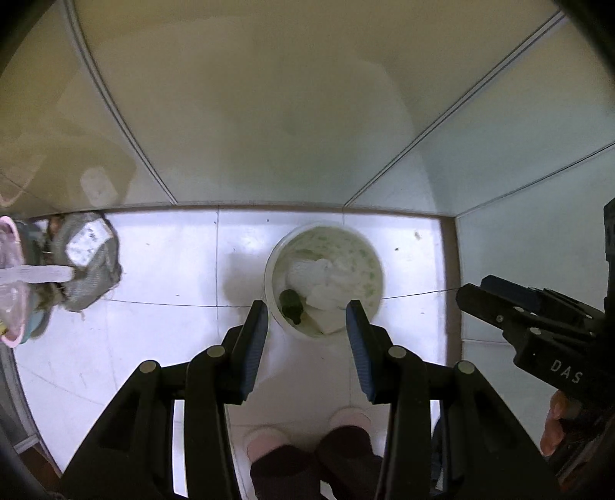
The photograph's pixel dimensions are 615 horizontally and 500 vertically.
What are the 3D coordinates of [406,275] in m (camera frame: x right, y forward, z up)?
(0.239, 0.537, -0.065)

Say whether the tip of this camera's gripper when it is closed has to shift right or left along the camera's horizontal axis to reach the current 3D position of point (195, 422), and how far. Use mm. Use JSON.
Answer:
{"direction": "left", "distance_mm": 28}

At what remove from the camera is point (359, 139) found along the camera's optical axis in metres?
0.280

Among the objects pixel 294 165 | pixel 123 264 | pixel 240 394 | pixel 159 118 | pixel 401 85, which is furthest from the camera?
pixel 123 264

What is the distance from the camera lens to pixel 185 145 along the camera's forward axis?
0.872 ft

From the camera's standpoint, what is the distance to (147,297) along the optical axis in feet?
1.312

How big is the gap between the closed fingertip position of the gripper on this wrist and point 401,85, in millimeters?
219

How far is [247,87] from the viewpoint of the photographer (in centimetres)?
18.3

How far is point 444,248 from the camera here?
584 mm

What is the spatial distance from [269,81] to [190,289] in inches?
15.57

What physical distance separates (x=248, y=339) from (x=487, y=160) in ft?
1.383

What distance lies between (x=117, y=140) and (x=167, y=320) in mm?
346

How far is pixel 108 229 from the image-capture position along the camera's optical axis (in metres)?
0.380

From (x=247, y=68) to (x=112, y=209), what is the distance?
1.546ft

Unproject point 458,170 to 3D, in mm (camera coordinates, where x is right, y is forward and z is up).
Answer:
(263, 336, 135)

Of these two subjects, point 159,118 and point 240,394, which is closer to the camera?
point 240,394

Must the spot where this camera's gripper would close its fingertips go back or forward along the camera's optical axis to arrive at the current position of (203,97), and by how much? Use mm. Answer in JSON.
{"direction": "forward", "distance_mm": 55}

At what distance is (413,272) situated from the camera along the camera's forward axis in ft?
1.780

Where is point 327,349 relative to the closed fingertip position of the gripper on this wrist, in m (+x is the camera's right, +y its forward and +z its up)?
(0.042, 0.331, -0.175)

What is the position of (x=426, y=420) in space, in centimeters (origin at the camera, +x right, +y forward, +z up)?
(3.1, 4.4, -4.6)

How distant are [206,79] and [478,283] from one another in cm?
64.9

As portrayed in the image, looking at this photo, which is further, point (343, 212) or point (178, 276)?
point (343, 212)

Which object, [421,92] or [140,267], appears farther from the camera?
[140,267]

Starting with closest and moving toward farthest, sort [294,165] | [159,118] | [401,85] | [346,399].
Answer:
[401,85] → [159,118] → [294,165] → [346,399]

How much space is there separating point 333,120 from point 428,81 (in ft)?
0.388

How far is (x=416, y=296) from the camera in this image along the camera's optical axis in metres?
0.533

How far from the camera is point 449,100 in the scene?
18.5 cm
